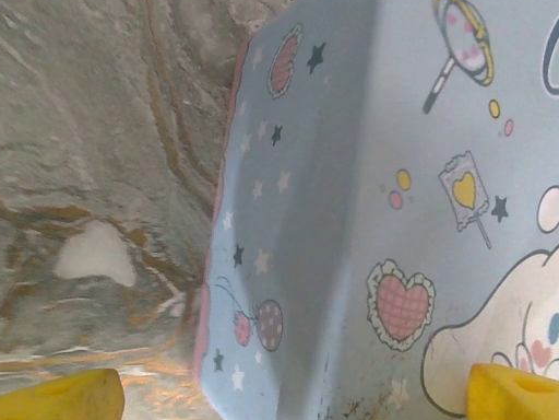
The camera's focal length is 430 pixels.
Q1. Is point (218, 15) nearer to the camera than point (265, 276), or the other way round?
A1. Point (265, 276) is closer.

Q2. dist point (218, 15) to point (192, 228)?
A2. Close to 68 millimetres.

Q3. does point (21, 251) sit further than 200 millimetres away from the lens
A3. no

